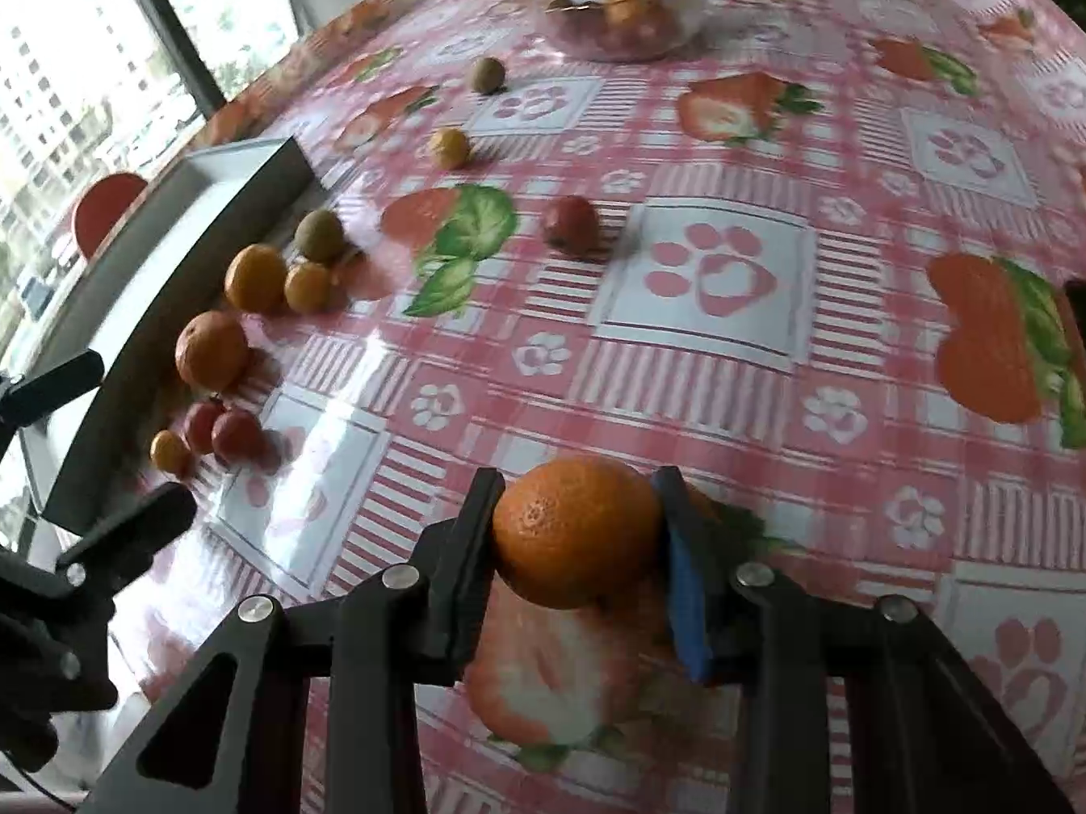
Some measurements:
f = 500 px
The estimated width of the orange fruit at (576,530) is 1.3 in.
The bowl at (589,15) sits 10.0 in from the camera.
